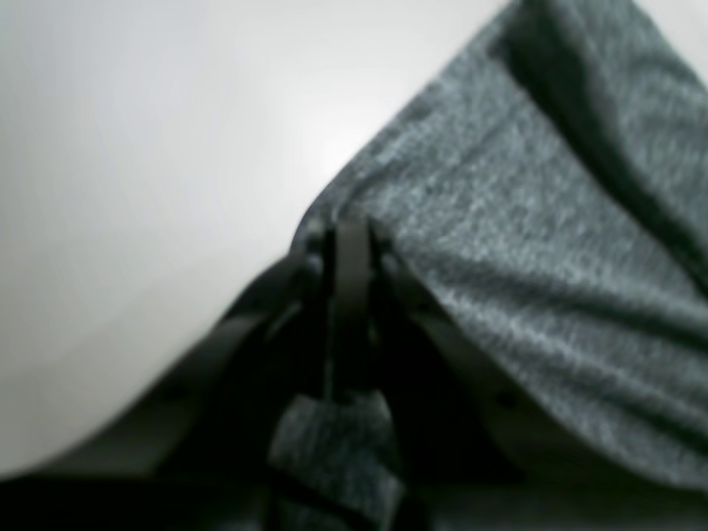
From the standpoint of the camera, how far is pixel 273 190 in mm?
105

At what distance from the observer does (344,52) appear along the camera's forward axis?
118 millimetres

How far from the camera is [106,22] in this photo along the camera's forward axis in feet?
0.337

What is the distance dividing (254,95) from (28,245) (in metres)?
0.066

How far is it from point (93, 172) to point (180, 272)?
32mm

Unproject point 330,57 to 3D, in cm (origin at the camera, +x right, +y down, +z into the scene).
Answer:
(-0.7, -6.0, 11.7)

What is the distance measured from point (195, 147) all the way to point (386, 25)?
0.229ft

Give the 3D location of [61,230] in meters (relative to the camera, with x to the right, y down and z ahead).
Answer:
(-0.068, -0.008, 0.090)

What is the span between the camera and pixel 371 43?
0.399 ft

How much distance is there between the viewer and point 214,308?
0.313 ft

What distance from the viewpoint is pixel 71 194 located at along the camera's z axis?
9.2 centimetres

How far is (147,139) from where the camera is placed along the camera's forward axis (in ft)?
0.324

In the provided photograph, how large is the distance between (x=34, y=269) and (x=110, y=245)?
1.7 centimetres

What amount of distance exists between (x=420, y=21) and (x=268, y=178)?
0.072 meters

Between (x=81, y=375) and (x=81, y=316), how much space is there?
13 millimetres

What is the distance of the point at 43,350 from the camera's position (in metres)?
0.085

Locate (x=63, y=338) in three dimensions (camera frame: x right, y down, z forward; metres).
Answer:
(-0.065, 0.016, 0.086)

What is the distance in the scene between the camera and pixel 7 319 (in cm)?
8.4
